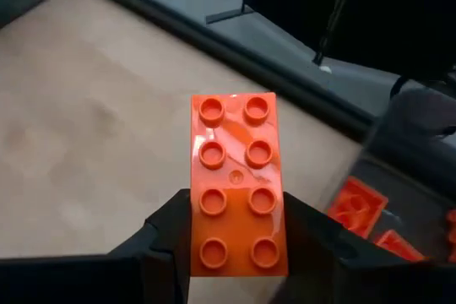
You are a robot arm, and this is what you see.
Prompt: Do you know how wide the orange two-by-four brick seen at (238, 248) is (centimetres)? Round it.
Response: roughly 3 cm

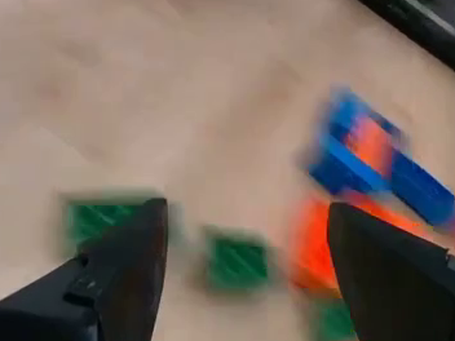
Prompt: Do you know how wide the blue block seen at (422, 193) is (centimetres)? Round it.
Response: roughly 4 cm

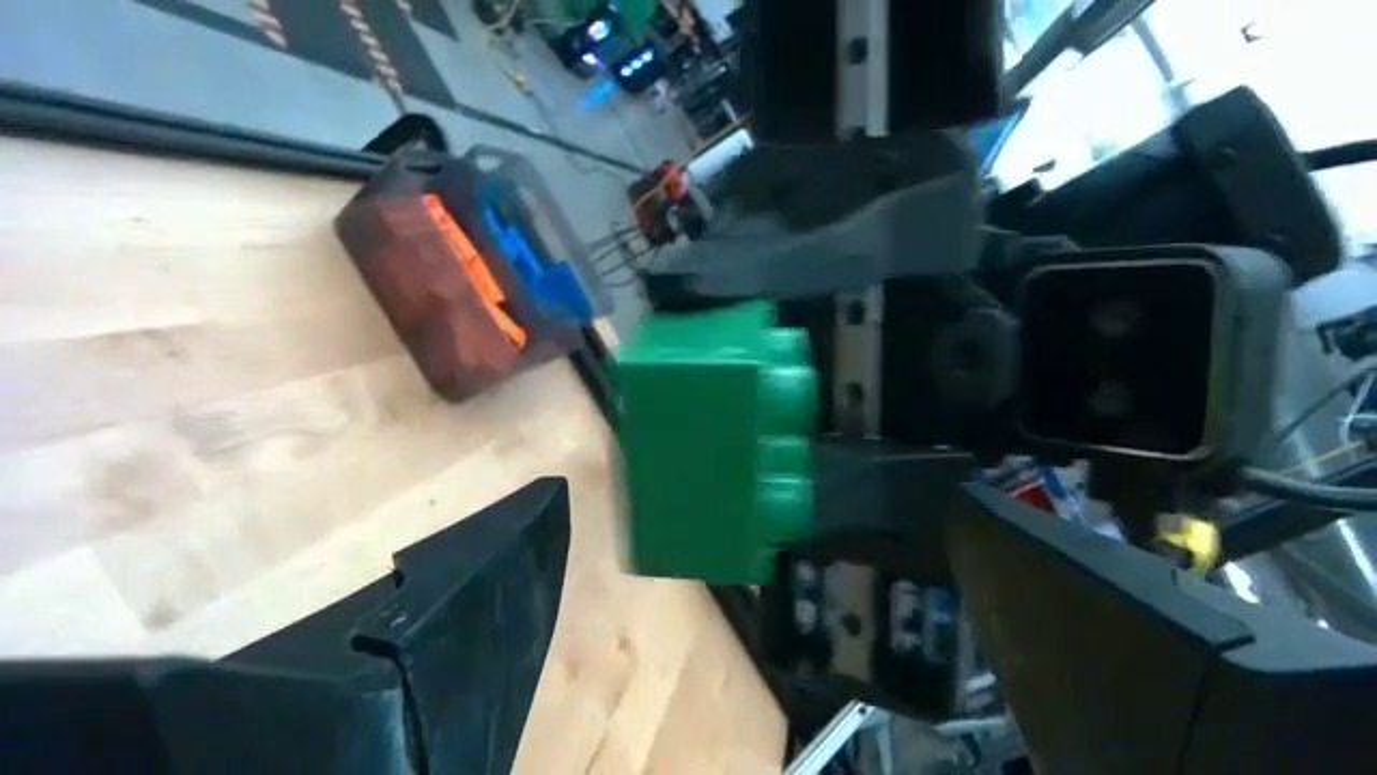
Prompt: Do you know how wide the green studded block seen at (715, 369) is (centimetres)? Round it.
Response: roughly 3 cm

